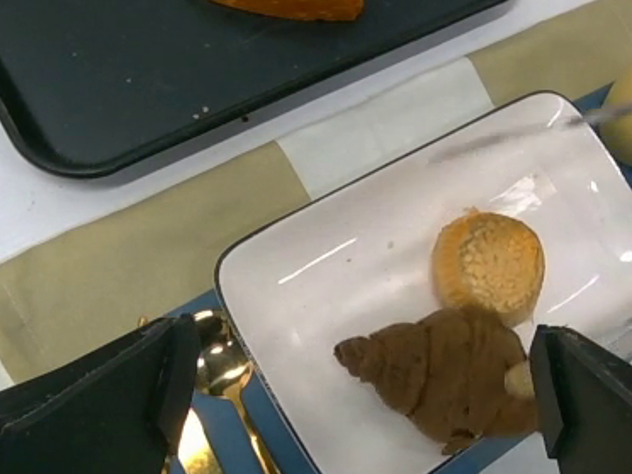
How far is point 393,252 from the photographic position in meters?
0.38

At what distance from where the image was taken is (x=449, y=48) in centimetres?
43.8

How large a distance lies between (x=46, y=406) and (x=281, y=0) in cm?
35.6

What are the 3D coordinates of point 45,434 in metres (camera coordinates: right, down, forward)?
(-0.037, 0.027, 0.095)

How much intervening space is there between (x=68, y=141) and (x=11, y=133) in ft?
0.10

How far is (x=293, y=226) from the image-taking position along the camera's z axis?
36.2 centimetres

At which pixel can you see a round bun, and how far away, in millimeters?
(490, 264), 349 millimeters

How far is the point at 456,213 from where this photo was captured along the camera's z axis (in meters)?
0.39

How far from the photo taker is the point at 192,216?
372mm

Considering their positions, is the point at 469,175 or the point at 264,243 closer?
the point at 264,243

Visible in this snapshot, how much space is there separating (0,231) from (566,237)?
1.034ft

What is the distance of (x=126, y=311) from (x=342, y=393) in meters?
0.12

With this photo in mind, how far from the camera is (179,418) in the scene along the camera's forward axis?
153 millimetres

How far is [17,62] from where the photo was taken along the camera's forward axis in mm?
390

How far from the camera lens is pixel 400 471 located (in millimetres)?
335

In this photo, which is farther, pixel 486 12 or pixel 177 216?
pixel 486 12

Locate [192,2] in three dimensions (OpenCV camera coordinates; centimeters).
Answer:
(-7.3, -14.2, 41.8)

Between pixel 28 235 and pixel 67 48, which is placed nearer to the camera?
pixel 28 235

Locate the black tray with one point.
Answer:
(48, 55)

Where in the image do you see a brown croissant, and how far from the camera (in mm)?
(439, 369), 314 mm
